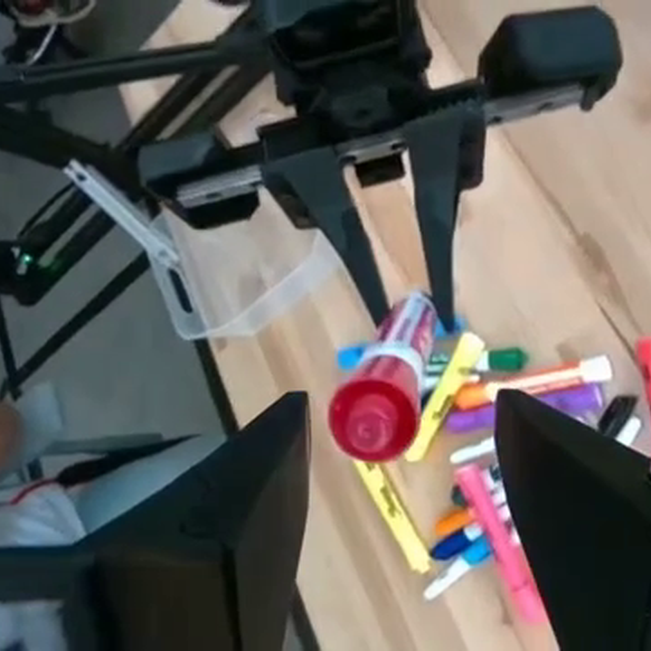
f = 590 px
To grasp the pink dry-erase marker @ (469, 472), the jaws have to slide right.
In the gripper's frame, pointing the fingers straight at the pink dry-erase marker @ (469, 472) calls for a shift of 0.072 meters to the right and 0.211 meters down.
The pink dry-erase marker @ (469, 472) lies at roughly 0.451 meters from the camera.
